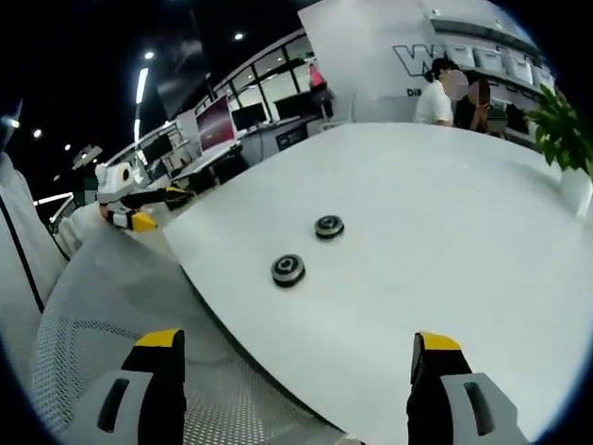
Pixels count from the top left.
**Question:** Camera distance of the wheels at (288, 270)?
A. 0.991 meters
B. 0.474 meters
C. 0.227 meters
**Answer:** C.

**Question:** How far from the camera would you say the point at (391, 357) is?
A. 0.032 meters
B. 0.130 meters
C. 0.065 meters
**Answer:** B.

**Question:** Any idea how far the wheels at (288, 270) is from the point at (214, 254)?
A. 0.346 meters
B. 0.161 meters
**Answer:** B.

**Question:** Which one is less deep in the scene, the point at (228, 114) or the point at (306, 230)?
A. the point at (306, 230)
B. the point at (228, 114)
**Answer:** A.

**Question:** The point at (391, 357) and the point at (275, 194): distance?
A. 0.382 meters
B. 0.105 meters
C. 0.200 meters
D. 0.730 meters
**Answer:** A.

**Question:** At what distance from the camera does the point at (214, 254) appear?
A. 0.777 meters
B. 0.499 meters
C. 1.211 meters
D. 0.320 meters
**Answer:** D.

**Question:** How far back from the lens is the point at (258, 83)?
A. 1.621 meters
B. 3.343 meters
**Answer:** B.

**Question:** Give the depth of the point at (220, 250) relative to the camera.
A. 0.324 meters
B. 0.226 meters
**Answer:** A.

